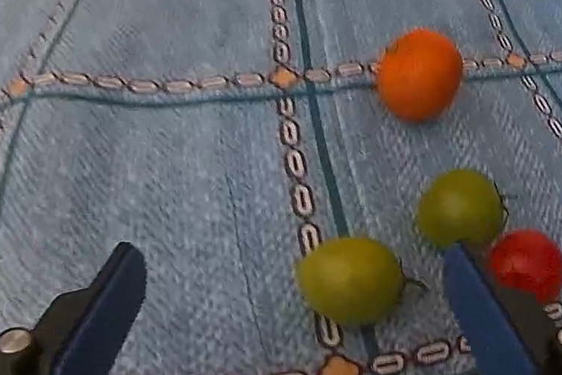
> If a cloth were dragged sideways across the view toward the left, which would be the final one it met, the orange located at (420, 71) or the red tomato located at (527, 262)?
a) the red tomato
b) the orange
b
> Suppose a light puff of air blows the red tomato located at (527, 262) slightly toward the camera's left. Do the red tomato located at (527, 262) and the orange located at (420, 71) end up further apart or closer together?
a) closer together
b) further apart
a
